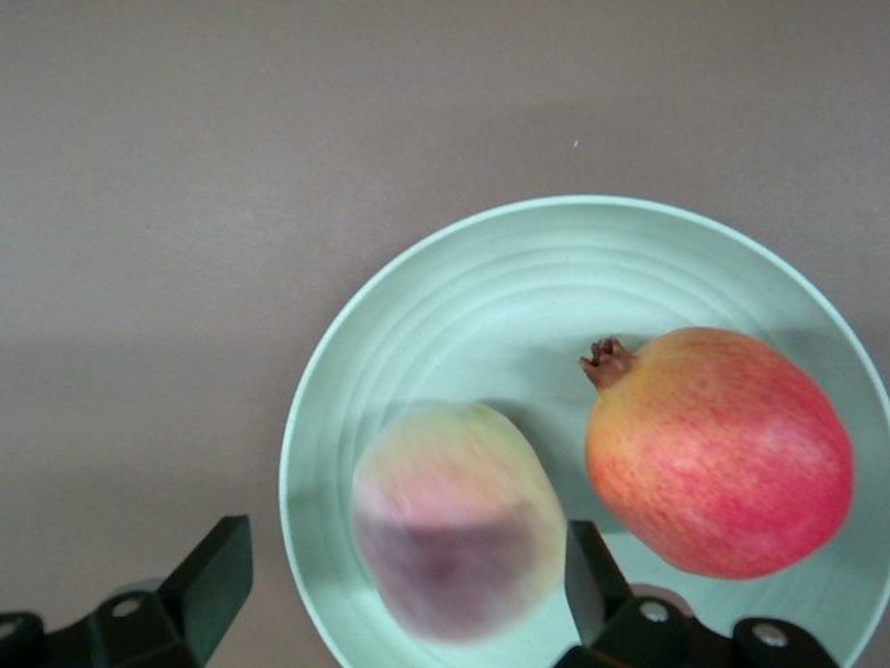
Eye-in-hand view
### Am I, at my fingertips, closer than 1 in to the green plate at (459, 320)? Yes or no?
no

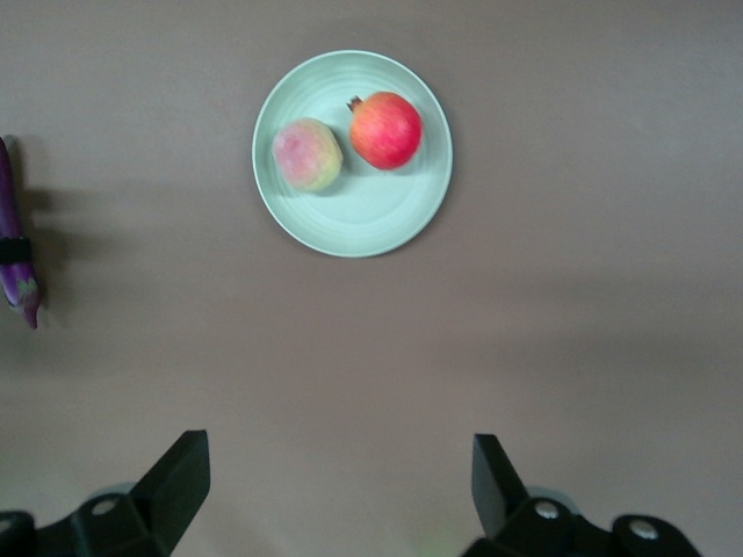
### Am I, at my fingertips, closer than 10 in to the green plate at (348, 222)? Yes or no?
no

